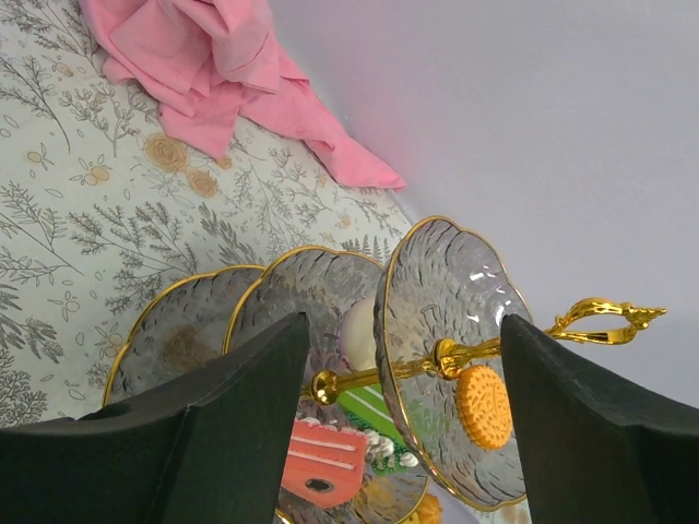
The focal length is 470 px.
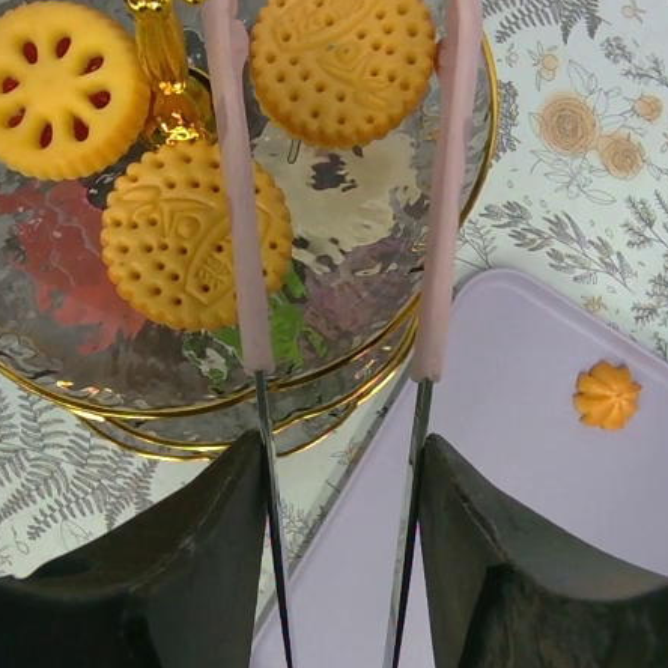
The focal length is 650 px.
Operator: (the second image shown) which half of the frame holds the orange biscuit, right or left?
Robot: left
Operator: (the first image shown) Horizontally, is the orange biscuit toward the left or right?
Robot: right
